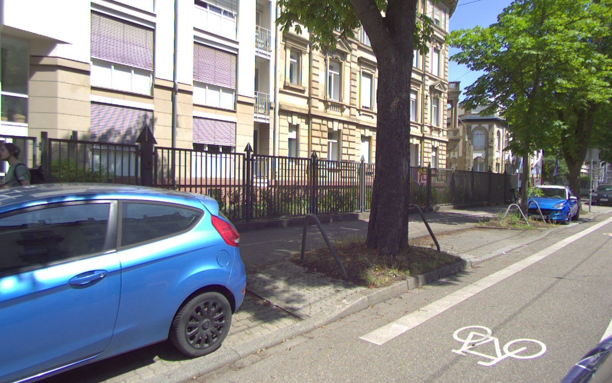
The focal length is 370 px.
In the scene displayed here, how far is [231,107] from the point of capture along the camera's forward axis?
16.2 metres

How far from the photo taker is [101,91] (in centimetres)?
1222

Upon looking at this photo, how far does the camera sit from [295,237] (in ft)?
28.3

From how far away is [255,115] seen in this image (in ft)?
55.7

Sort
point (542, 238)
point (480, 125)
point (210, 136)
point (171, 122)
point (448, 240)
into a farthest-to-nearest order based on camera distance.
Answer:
point (480, 125) > point (210, 136) > point (171, 122) > point (542, 238) > point (448, 240)

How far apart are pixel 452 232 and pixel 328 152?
43.5ft

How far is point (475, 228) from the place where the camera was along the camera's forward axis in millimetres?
12236

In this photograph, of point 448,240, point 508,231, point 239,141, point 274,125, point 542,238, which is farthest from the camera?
point 274,125

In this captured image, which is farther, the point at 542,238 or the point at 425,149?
the point at 425,149

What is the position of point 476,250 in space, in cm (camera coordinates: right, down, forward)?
(380, 127, 836)

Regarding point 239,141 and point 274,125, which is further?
point 274,125

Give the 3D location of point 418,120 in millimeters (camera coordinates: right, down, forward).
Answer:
(8402, -5082, 27590)

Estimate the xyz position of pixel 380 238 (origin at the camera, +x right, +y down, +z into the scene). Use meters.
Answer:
(1.32, 0.80, 6.61)

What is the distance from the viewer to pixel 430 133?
93.6 feet

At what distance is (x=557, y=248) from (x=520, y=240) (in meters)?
0.96

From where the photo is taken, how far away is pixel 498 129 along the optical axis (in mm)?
40347

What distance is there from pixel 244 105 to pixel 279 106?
2113 millimetres

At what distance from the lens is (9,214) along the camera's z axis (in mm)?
2352

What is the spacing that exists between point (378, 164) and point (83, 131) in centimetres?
1028

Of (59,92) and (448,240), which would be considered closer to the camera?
(448,240)

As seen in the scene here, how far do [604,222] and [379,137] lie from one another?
1364 cm

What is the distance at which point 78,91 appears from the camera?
1170cm

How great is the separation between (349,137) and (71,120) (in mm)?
14259
